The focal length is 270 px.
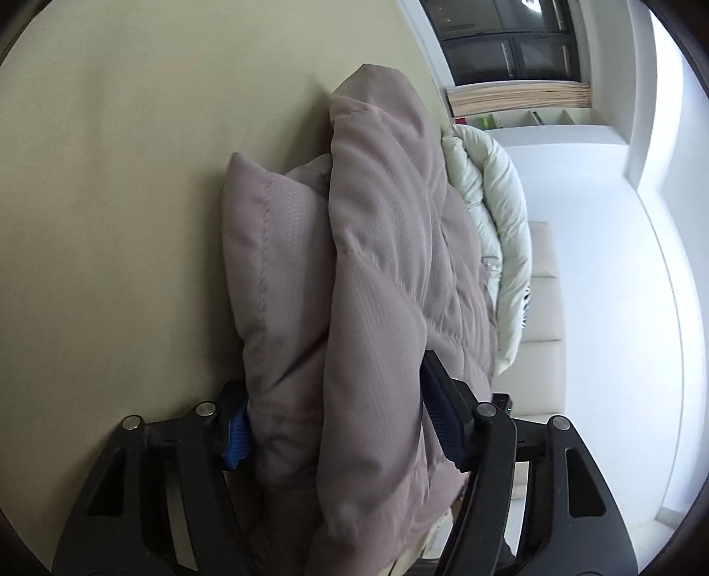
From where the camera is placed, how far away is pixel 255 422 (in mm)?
86

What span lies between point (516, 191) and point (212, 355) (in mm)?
967

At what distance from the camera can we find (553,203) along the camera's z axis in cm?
197.3

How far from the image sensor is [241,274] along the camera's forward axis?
9.0cm

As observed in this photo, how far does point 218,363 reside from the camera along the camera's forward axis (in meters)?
0.110

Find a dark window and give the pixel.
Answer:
(509, 40)

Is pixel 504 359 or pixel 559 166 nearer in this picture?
pixel 504 359

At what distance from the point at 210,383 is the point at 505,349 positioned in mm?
987

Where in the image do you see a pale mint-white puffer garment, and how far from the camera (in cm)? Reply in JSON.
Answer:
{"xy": [496, 212], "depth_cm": 79.6}

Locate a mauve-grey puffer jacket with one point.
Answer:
[377,265]

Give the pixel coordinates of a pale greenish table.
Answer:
[111, 177]

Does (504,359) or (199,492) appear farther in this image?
(504,359)

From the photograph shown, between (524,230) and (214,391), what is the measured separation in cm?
96.0

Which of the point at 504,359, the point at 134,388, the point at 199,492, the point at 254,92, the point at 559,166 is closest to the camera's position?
the point at 199,492

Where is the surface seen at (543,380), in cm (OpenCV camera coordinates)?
(131.1, 62.5, 142.0)

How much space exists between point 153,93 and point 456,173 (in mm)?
865

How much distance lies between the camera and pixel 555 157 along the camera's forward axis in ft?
6.096

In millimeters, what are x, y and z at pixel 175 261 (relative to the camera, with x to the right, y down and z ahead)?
(-73, -11, 100)

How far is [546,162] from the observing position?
1944mm

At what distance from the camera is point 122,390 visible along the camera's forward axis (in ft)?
0.230

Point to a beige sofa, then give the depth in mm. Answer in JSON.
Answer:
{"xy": [545, 310], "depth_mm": 1583}

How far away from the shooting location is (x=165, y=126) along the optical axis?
0.092m
